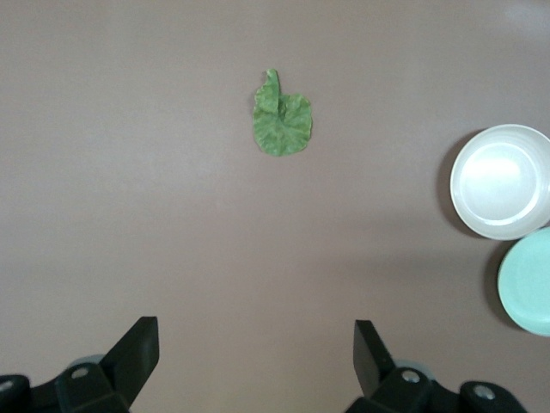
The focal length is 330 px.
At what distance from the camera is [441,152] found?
1.947ft

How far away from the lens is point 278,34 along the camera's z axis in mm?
579

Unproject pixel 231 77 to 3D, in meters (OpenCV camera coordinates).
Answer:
(-0.082, -0.235, 0.587)

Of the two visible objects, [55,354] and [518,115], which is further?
[55,354]

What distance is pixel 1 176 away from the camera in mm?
608

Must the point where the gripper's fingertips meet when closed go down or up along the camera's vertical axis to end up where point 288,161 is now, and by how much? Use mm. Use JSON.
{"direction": "up", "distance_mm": 150}

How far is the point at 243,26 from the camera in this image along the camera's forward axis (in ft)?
1.90

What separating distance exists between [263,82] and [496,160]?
435 millimetres

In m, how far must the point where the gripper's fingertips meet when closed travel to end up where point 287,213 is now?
0.45

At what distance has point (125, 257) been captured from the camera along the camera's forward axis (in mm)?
620

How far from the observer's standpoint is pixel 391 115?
589 millimetres

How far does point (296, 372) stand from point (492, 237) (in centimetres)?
43.9

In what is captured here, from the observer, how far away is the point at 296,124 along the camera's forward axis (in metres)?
0.59

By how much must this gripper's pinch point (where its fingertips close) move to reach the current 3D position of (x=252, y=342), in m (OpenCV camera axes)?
(-0.038, 0.190, 0.467)

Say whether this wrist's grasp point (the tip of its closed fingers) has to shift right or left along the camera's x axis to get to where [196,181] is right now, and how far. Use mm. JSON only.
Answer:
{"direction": "left", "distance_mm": 137}

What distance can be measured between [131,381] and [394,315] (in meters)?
0.58

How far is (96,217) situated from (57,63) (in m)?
0.28

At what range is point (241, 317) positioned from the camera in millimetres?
627

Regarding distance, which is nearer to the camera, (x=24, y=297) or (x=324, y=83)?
(x=324, y=83)

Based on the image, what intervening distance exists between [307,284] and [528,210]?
1.371ft

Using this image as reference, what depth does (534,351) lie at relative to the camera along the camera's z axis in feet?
2.05

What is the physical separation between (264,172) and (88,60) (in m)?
0.37

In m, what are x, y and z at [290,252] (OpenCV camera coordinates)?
(0.024, 0.078, 0.615)

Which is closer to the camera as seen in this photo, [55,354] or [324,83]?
[324,83]

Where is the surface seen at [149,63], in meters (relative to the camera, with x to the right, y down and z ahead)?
(-0.228, -0.260, 0.586)
